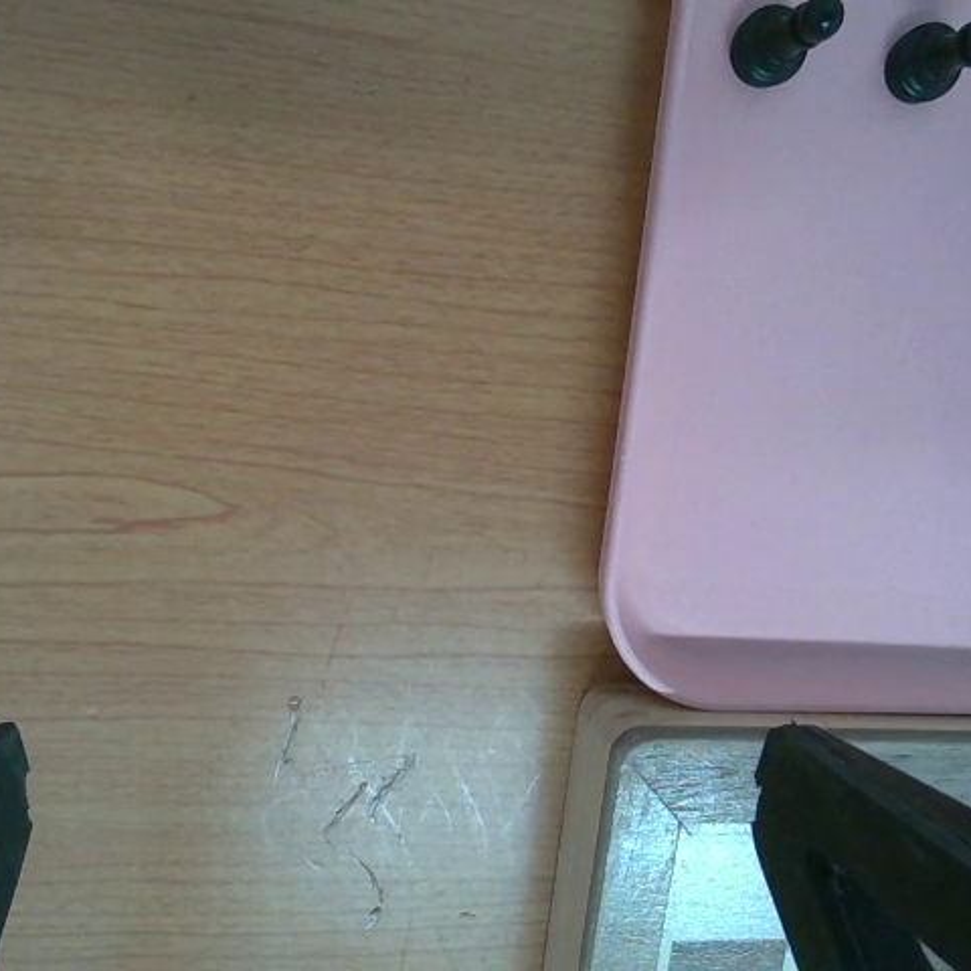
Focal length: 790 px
Prompt: Which way is the black pawn at (x=931, y=55) from the fingertips, left or right, and how far? Report lengths in m. Answer in JSON. Positive means right.
Response: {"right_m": 0.114}

Prompt: in my own camera frame should I move up or down so I'm pointing straight at the black pawn at (x=931, y=55)
Answer in JSON.
Response: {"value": "up"}

Prompt: From the tips of the fingers, how far forward along the approach axis is the black pawn at (x=931, y=55)? Report lengths in m. Answer in JSON.
Response: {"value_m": 0.118}

